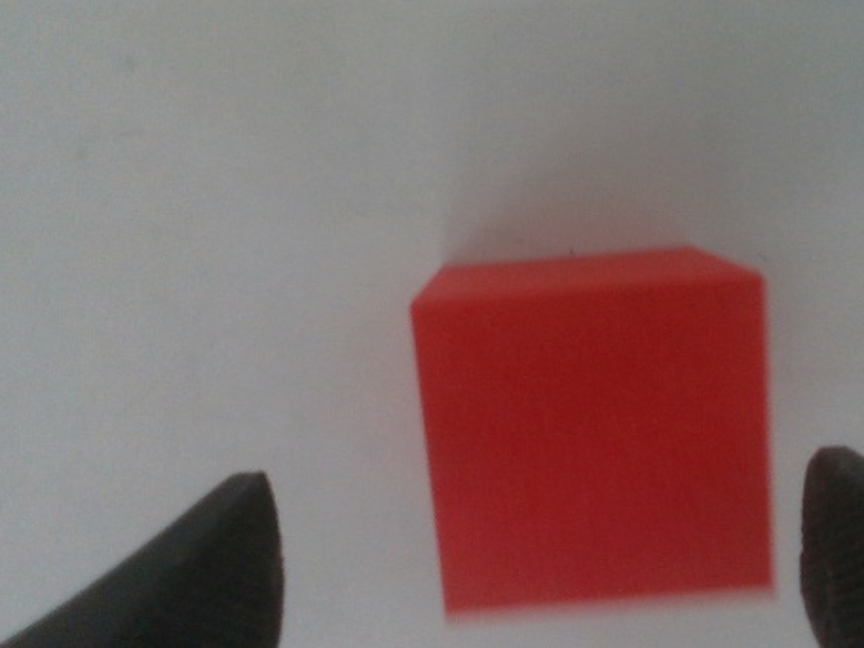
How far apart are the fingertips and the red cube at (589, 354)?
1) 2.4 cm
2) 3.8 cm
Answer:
1) 2.4 cm
